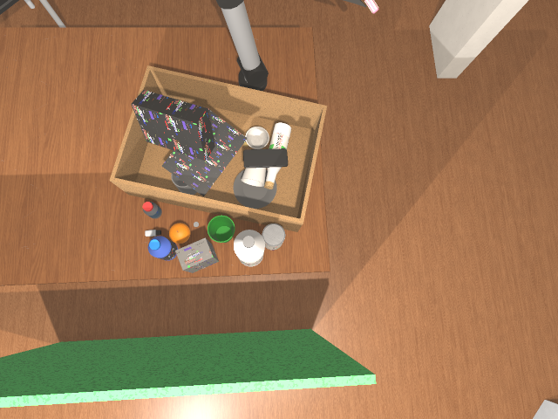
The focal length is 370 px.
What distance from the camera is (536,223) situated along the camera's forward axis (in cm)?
205.7

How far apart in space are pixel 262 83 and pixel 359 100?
971 mm

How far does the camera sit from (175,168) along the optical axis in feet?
3.823

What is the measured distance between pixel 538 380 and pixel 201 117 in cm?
207.6

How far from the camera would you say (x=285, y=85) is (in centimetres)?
140.5

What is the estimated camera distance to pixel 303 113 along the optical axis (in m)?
1.264

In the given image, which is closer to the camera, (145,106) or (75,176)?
(145,106)

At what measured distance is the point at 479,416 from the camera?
5.980 ft

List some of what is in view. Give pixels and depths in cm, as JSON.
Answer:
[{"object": "bottle", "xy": [152, 209], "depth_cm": 119.4}, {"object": "cup", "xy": [221, 229], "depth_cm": 127.0}, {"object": "can", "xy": [273, 236], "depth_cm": 116.8}]

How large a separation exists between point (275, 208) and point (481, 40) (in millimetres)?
1476

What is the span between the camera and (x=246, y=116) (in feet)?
4.482

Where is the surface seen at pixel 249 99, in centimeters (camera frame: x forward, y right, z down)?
(125.7, -9.9, -37.2)

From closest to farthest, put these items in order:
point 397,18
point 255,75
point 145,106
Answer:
point 145,106 < point 255,75 < point 397,18

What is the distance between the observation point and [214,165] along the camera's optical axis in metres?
1.180

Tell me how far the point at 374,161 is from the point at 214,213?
114.5 centimetres

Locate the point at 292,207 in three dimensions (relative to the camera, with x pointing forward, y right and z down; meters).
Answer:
(1.301, 0.048, -0.008)

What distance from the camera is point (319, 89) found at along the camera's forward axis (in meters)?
2.161

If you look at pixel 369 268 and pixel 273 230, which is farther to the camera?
pixel 369 268
